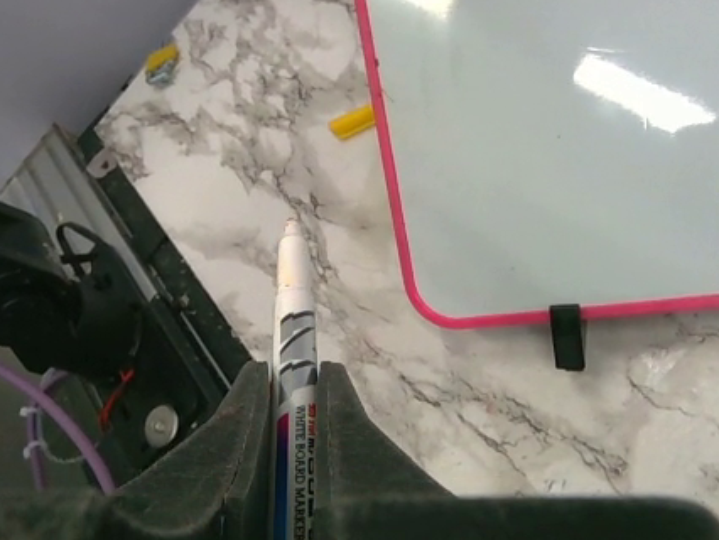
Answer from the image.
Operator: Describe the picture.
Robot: A dark gripper holds a white board marker over a marble-patterned surface, beside a glossy pale board with a pink border, with some yellow items and dark equipment to the left.
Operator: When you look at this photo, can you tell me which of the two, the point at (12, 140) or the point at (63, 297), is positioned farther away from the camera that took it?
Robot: The point at (12, 140), I'd say.
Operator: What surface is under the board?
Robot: A white marble-patterned surface
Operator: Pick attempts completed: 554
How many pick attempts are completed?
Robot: 554 pick attempts
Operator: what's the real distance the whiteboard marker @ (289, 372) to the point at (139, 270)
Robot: Approximately 0.425 m.
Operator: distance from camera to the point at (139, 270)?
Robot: Roughly 0.524 m from the viewpoint.
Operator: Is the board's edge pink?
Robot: Yes, the board has a bright pink edge.
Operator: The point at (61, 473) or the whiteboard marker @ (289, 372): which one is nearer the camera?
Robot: That's the whiteboard marker @ (289, 372).
